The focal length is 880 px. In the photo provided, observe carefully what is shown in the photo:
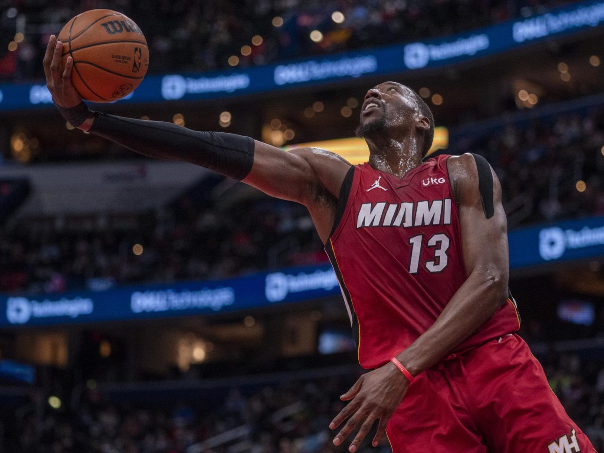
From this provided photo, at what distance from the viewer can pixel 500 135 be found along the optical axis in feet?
74.5

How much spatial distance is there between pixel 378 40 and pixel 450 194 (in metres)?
23.4

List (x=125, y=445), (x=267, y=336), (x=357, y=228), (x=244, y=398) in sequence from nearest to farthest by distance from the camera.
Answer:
(x=357, y=228) < (x=125, y=445) < (x=244, y=398) < (x=267, y=336)

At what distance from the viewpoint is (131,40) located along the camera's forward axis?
3.91 meters

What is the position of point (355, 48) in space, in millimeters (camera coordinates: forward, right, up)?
(26563, 1611, 5357)

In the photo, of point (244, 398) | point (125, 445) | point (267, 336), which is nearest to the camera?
point (125, 445)

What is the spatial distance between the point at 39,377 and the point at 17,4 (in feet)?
49.4

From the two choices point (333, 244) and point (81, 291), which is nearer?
point (333, 244)

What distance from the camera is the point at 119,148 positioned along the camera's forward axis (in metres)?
31.2

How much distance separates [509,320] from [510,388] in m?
0.32

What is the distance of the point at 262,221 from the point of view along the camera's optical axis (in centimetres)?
2372

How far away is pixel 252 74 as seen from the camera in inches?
1079

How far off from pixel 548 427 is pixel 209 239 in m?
21.5

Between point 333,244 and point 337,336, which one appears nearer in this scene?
point 333,244

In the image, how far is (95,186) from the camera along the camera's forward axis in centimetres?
2995

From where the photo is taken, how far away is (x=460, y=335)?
10.6 feet

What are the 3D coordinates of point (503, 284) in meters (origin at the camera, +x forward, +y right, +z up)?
(3.34, 0.76, -0.22)

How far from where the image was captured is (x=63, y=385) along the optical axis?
22.4 metres

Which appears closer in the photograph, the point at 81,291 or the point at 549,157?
the point at 549,157

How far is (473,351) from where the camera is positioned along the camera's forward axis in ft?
11.1

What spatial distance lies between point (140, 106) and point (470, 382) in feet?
86.3

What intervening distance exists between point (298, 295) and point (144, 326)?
4.76 m

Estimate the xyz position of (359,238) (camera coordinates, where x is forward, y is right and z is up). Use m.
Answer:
(3.54, 0.23, -0.05)
